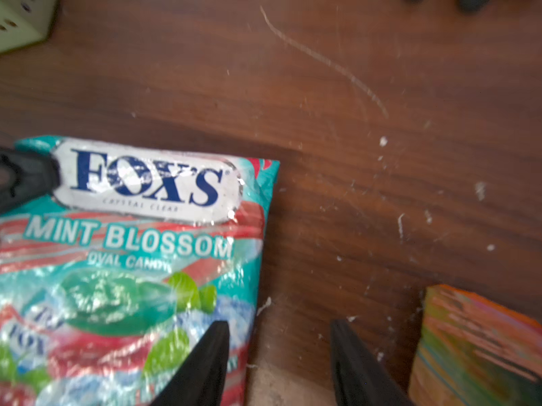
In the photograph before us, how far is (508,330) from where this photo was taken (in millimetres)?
103

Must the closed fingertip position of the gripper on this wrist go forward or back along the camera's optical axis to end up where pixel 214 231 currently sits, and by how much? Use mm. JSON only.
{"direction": "forward", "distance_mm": 19}

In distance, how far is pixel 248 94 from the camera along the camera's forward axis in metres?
0.180

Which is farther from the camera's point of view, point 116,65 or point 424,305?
point 116,65

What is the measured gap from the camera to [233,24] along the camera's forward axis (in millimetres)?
200

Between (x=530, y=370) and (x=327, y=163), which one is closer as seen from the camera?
(x=530, y=370)

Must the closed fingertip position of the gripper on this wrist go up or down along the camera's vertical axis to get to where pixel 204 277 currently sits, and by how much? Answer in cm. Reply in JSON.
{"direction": "up", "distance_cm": 1.8}

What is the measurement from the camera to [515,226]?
0.123 m

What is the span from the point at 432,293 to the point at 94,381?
0.165m

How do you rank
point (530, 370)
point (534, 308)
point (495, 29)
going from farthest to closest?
1. point (495, 29)
2. point (534, 308)
3. point (530, 370)

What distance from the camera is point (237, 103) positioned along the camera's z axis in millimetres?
180

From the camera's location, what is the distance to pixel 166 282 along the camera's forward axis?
110mm

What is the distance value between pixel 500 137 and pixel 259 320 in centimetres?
17.6

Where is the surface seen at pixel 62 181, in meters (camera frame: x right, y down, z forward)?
(-0.112, -0.011, 0.121)

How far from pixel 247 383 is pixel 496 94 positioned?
0.727 ft

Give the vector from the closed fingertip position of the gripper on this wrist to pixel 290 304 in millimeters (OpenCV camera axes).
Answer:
(12, 6, 43)

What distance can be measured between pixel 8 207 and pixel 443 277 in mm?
229

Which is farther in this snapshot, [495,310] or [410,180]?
[410,180]

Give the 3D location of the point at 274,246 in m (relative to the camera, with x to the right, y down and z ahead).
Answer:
(0.002, 0.026, 0.148)

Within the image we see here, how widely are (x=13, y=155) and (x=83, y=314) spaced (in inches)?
3.29

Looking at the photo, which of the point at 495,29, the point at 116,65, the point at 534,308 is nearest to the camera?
the point at 534,308

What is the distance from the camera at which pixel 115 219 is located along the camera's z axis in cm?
11.6

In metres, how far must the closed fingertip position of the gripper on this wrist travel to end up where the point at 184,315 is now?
0.042

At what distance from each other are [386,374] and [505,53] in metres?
0.195

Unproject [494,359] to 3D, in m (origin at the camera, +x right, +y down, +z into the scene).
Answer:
(0.096, 0.063, 0.097)

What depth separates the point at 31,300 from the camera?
108 millimetres

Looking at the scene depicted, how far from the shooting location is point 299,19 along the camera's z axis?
7.34 inches
